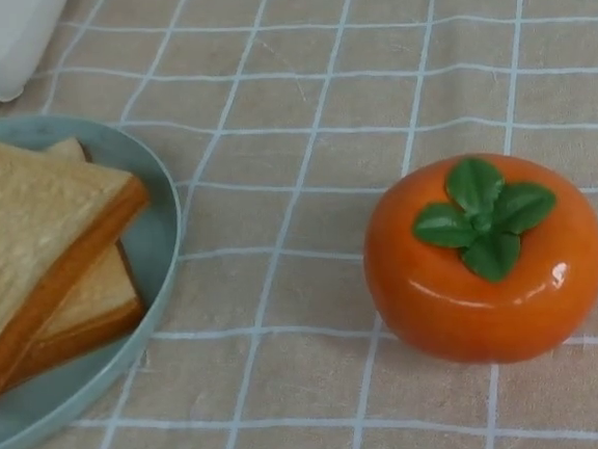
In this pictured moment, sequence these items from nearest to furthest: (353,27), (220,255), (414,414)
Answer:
(414,414) < (220,255) < (353,27)

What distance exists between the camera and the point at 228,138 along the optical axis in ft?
1.57

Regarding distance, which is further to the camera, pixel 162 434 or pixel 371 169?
pixel 371 169

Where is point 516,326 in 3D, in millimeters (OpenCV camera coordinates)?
(74, 36, 319)

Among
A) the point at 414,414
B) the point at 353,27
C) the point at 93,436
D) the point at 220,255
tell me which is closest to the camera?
the point at 414,414

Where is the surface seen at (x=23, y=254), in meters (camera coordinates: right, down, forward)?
(-0.105, 0.011, 0.392)

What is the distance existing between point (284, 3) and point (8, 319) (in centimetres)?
25.5

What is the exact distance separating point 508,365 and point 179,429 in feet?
0.42

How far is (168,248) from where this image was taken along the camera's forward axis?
422 mm

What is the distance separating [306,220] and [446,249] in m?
0.11

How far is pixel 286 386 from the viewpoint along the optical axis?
37.1cm

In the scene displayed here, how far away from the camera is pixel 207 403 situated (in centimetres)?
37.9

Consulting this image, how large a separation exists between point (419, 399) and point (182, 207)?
0.513ft

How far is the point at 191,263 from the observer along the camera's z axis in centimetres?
42.9

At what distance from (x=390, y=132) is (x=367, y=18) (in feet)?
0.31

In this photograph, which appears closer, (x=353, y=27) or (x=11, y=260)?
(x=11, y=260)

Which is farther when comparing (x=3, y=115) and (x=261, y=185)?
(x=3, y=115)

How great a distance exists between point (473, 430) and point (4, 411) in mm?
183

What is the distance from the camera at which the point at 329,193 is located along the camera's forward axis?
0.44 meters

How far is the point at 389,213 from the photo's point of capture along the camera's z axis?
1.119 feet

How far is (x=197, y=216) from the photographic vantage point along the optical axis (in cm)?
44.5

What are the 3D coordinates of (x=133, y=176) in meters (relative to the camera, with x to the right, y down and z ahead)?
(-0.069, -0.021, 0.418)

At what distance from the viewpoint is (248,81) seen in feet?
1.66
